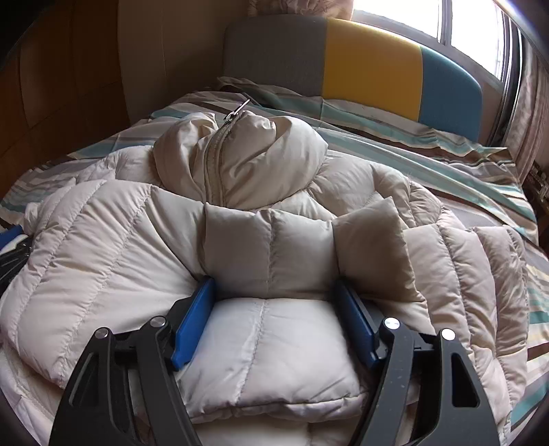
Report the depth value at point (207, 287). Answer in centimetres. 9.7 centimetres
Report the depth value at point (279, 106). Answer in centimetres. 57.1 centimetres
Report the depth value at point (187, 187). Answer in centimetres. 13.6 centimetres
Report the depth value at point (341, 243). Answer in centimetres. 10.3 centimetres
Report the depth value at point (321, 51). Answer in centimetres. 50.8 centimetres
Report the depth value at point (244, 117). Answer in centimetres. 13.5 centimetres
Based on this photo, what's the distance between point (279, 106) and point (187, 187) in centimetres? 56.0 centimetres
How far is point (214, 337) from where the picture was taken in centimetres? 7.8 centimetres
